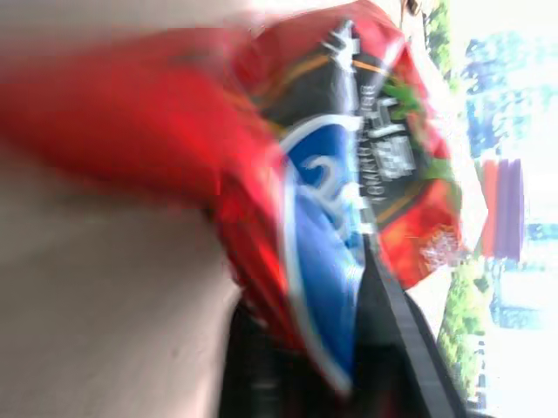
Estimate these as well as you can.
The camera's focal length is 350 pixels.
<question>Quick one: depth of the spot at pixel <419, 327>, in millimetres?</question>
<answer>That's 57mm.</answer>
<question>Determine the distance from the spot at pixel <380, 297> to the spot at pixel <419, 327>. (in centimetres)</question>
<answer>About 0.8cm, straight-line.</answer>
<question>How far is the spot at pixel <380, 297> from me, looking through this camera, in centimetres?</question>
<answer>6.0cm.</answer>
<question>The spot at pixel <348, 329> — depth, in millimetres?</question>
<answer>59mm, roughly.</answer>
